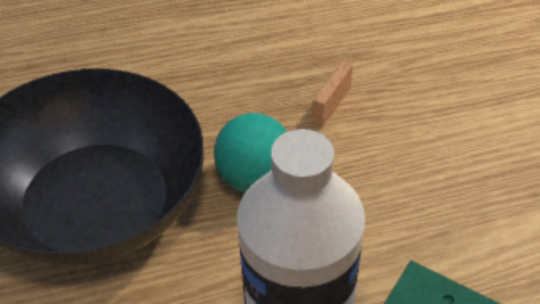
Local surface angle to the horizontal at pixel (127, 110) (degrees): 54°
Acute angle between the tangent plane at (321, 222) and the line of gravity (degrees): 32°
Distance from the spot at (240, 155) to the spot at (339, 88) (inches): 4.8 inches
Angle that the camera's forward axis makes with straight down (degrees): 41°
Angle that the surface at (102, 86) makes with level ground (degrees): 71°
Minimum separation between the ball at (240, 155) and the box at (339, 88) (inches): 1.7 inches
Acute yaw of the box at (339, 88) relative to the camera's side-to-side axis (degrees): 61°
